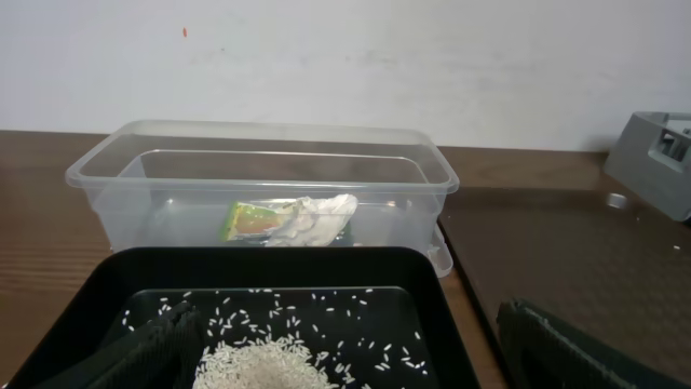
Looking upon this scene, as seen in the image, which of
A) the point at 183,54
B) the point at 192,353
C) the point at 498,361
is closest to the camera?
the point at 192,353

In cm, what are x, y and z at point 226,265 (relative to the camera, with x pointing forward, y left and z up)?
(30.3, 10.6, -6.1)

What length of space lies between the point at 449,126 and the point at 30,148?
0.668 metres

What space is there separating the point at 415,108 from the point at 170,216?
0.437 metres

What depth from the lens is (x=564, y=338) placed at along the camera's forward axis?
0.229 ft

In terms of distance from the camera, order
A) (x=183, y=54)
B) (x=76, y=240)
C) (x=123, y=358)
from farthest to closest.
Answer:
(x=183, y=54) → (x=76, y=240) → (x=123, y=358)

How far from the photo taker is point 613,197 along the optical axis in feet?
1.606

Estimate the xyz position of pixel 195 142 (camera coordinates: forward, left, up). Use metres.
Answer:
(0.390, 0.170, 0.059)

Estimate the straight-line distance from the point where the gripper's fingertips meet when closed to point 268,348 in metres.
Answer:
0.198

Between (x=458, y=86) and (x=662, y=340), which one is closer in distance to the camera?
(x=662, y=340)

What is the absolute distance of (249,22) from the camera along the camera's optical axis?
20.35 inches

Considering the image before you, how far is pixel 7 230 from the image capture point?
0.363 m

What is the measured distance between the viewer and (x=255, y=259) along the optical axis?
303mm

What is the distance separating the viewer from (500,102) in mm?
601

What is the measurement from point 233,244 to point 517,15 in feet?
1.737

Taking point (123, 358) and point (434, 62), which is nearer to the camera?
point (123, 358)

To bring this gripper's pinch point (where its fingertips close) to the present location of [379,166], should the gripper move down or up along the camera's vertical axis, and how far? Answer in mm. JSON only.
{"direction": "up", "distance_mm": 68}

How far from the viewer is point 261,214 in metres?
0.298

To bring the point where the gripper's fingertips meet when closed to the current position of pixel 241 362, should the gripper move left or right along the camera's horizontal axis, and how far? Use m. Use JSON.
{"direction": "left", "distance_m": 0.077}

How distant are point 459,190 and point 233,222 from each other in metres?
0.324

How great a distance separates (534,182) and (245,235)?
44.5 centimetres

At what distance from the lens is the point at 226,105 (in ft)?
1.901

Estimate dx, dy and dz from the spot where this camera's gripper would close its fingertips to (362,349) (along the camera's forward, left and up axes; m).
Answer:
(0.175, -0.012, -0.085)

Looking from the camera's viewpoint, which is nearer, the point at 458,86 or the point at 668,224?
the point at 668,224

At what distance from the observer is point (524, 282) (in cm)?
34.5

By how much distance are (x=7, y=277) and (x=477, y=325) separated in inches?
16.43

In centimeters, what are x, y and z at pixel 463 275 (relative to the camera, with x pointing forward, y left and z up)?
(34.3, -11.3, -7.8)
